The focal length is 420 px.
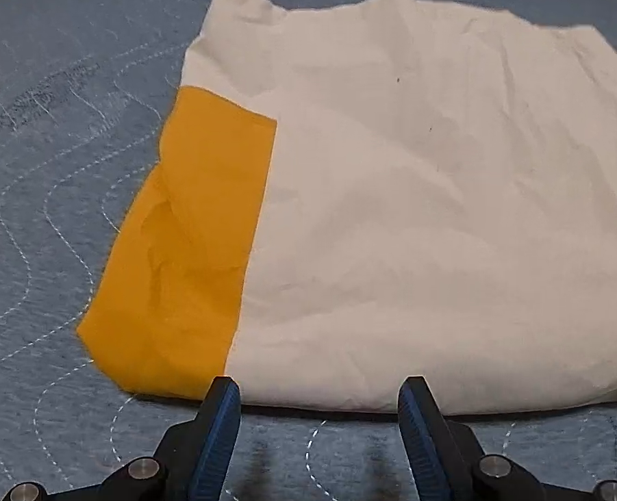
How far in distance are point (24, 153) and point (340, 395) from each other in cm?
32.7

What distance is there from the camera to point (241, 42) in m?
0.32

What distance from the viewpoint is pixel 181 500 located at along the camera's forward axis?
0.225 feet

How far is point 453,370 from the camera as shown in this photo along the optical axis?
0.588 feet

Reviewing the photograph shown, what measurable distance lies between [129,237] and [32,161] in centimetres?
16.3

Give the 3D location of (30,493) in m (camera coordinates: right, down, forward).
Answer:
(-0.058, 0.049, 0.061)

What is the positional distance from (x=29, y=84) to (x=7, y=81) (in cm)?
5.1

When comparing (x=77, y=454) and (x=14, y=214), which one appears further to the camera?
(x=14, y=214)

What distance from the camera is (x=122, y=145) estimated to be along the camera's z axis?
0.986 feet

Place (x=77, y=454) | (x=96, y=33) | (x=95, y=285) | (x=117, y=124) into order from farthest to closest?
(x=96, y=33)
(x=117, y=124)
(x=95, y=285)
(x=77, y=454)

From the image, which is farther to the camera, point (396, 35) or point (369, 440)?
point (396, 35)

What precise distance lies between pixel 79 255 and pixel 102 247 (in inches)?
0.69

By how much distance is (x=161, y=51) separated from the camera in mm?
375

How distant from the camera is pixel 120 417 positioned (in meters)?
0.19

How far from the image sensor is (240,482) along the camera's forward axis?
0.555 ft

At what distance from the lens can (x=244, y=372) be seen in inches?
7.18

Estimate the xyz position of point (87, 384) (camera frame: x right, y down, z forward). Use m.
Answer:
(-0.123, 0.073, 0.200)

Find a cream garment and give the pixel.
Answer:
[459,215]
